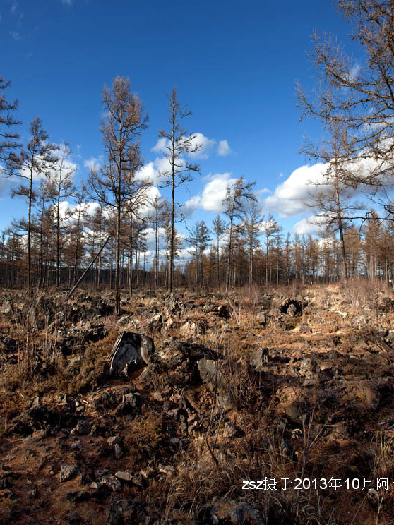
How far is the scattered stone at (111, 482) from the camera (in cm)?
345.7
